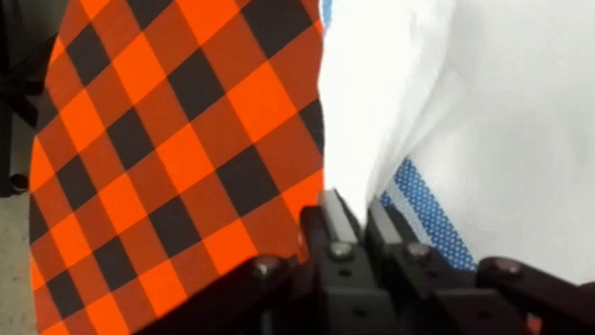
How far is the spot at pixel x=376, y=28 from where the picture was taken? 17 centimeters
Roughly how far is the spot at pixel x=376, y=28 from the spot at pixel x=431, y=306 in the actual scene? 9 centimeters
Which is the more faraway one, the spot at pixel x=19, y=131 or the spot at pixel x=71, y=8? the spot at pixel x=19, y=131
For this image, is the spot at pixel x=46, y=13 less than 300 centimeters away from the camera? Yes or no? yes
